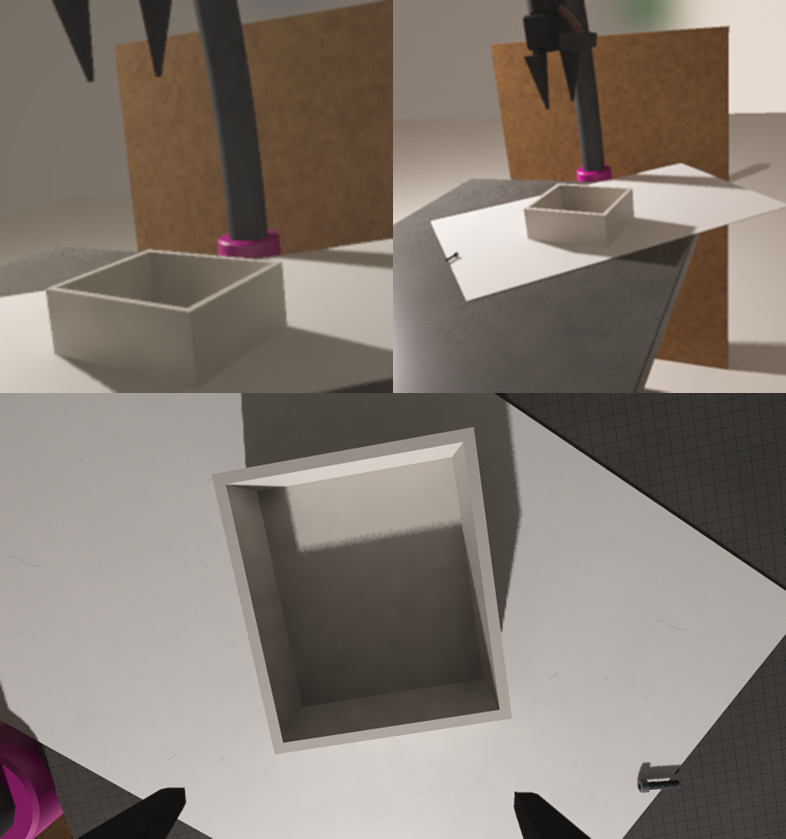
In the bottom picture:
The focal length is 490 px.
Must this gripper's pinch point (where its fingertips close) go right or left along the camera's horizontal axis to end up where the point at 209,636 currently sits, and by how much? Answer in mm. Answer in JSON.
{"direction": "left", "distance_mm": 123}

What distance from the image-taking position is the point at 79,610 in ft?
1.168

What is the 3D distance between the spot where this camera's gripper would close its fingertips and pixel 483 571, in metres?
0.196

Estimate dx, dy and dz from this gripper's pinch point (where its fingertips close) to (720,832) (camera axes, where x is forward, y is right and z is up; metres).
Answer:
(0.273, 0.263, -0.128)

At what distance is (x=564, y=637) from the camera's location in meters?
0.353

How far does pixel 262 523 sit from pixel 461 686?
178 millimetres

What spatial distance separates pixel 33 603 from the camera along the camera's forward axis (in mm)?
356

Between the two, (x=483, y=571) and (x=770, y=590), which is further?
(x=770, y=590)

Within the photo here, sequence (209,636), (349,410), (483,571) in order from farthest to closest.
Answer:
(209,636), (349,410), (483,571)

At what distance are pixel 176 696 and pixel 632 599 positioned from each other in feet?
1.110

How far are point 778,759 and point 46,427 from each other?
1.883 feet

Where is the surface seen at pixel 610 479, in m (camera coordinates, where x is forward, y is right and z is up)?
(0.333, 0.147, 0.092)

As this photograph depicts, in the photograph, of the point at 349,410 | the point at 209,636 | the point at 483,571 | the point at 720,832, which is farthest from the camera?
the point at 720,832

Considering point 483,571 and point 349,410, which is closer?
point 483,571

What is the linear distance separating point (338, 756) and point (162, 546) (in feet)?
0.649

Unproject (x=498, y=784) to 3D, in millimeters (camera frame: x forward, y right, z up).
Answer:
(375, 81, -128)

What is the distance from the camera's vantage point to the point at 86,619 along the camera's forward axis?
14.06 inches

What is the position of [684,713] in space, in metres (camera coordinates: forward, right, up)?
(0.362, 0.214, -0.071)

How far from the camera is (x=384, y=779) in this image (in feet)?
1.233

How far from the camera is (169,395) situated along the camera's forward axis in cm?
32.8

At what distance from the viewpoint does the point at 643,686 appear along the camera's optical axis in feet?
1.178

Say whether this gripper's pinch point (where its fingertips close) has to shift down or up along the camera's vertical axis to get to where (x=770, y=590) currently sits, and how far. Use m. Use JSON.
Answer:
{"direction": "up", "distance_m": 0.057}

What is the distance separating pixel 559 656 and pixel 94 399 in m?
0.366

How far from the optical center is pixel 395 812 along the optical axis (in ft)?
1.249

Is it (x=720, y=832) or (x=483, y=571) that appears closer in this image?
(x=483, y=571)

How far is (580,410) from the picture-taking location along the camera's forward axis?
1.072 feet

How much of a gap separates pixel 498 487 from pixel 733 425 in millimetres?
159
